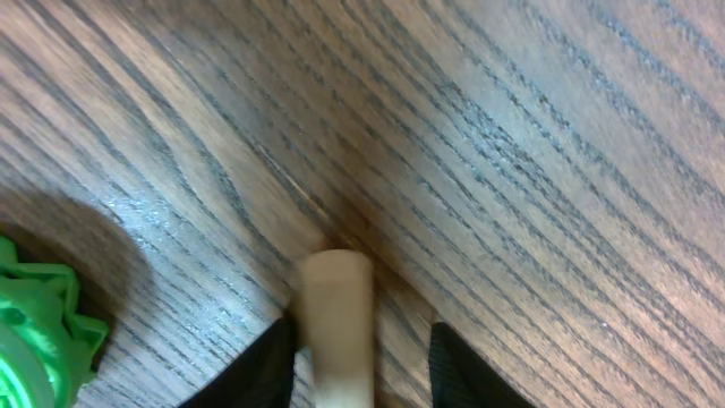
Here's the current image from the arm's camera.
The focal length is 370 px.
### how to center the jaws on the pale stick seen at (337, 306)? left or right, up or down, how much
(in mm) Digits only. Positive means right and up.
[-5, +11]

